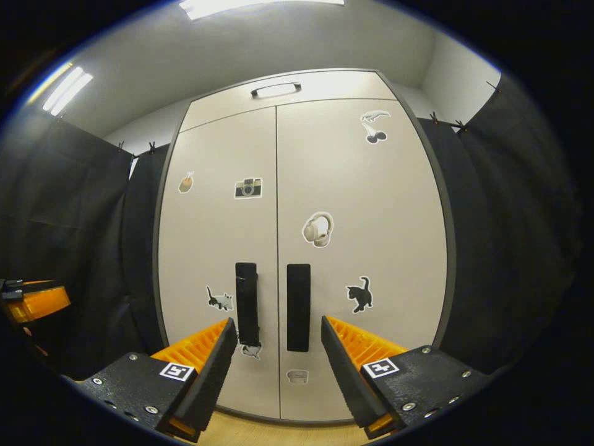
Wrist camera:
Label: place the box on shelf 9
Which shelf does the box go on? Shelf 9
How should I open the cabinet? Pull gently on the handles
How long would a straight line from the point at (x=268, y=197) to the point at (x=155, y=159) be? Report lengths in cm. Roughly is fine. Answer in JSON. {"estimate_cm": 104}
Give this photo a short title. Robot gripper facing a stickered cabinet
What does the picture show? A gripper with orange and black fingers faces a tall beige double-door cabinet decorated with stickers, with black curtains on both sides.
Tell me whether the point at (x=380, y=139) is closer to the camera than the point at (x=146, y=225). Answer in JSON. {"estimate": true}
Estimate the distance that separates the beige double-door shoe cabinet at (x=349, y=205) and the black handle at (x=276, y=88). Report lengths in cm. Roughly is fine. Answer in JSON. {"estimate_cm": 33}
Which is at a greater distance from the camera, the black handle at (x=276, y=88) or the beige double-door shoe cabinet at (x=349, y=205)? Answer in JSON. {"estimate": "black handle"}
